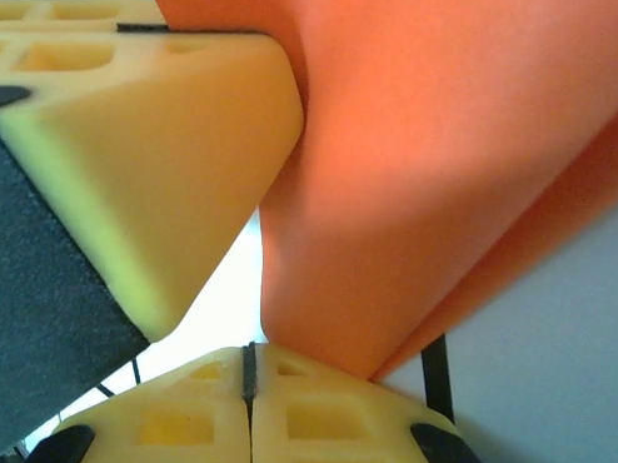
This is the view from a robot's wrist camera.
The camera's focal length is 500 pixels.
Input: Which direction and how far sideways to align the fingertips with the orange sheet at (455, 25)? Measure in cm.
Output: 2.0 cm to the right.
